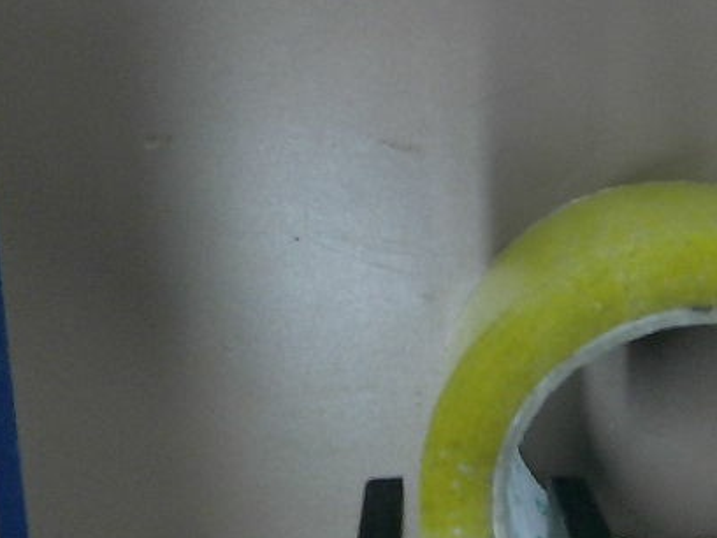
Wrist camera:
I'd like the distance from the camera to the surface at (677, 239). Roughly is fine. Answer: Roughly 14 cm from the viewpoint.
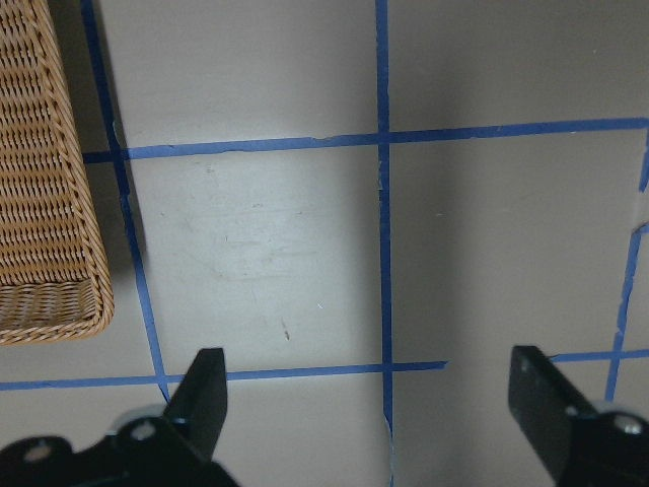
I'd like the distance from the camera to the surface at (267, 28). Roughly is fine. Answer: Roughly 39 cm from the viewpoint.
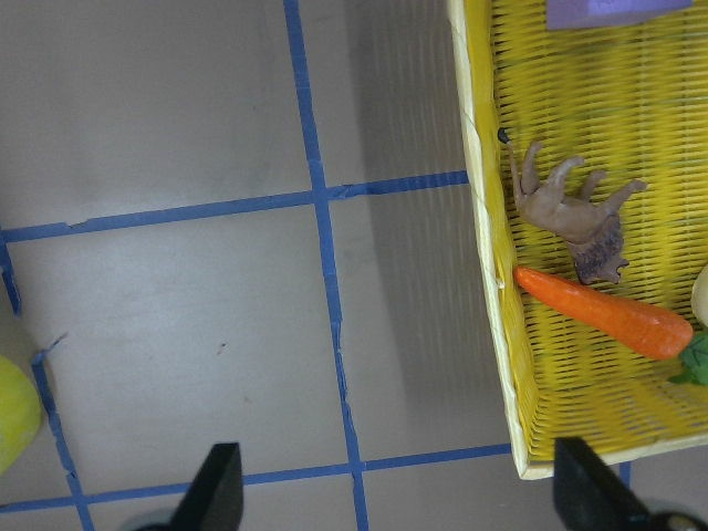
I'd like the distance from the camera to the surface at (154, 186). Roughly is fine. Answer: Roughly 37 cm from the viewpoint.
